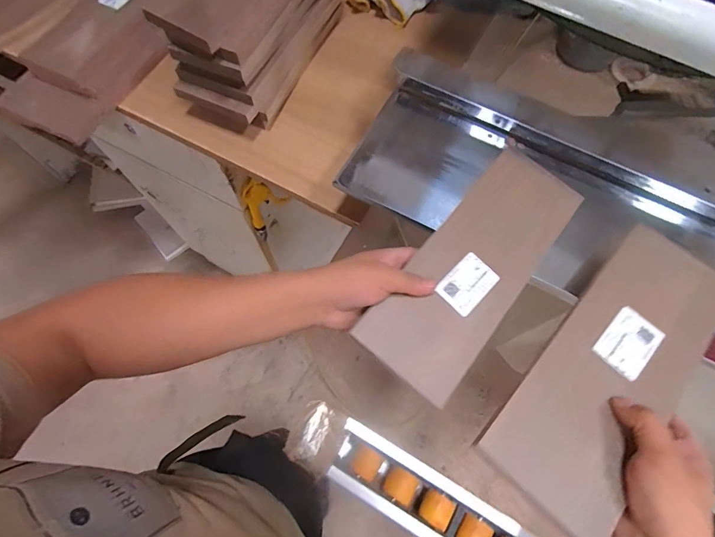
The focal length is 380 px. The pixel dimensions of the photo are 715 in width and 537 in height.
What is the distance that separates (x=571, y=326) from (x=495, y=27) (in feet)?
6.596

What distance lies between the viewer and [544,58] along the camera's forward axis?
1.873 m

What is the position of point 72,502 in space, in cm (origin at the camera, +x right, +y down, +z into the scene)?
(-15.5, 12.8, 20.7)

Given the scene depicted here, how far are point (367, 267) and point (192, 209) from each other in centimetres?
76.1

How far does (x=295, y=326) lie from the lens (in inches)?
14.07

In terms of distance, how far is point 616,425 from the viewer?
0.983 ft

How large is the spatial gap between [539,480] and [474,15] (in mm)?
754

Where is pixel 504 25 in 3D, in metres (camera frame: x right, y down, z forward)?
(0.717, -1.170, 1.850)

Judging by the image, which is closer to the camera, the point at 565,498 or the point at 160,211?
the point at 565,498

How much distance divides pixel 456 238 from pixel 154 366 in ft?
1.029

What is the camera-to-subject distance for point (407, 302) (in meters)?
0.370

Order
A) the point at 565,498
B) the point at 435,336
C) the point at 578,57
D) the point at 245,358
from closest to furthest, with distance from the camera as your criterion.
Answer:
1. the point at 565,498
2. the point at 435,336
3. the point at 245,358
4. the point at 578,57

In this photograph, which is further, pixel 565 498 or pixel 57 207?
pixel 57 207

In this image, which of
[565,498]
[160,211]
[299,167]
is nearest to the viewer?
[565,498]

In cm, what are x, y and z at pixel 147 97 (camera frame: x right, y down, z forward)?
(-35.4, -28.8, 65.3)

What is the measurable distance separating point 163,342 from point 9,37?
2.304 ft

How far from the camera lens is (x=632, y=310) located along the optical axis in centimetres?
35.0

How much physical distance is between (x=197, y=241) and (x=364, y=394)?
0.711m

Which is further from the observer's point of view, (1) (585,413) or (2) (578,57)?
(2) (578,57)

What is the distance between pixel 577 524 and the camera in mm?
272

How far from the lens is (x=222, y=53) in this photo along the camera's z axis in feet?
1.590

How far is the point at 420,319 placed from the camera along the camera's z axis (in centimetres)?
36.8

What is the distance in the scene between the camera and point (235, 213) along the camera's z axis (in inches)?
39.25
